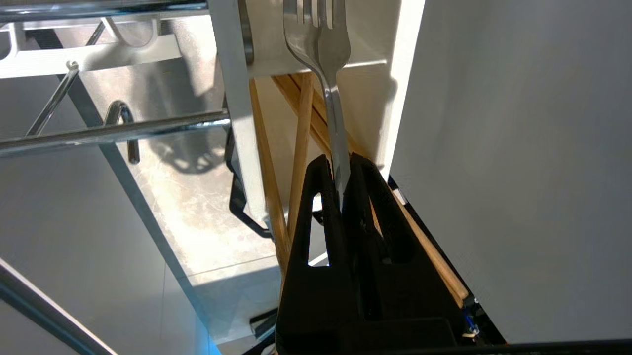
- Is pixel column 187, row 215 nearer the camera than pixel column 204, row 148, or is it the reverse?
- Pixel column 204, row 148
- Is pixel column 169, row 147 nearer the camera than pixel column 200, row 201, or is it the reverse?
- Pixel column 169, row 147
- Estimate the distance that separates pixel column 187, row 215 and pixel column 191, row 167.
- 17.9 cm
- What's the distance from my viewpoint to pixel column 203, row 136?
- 83.2 cm
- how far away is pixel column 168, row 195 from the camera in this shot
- 91.4 cm
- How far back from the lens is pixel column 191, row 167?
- 87.8 cm
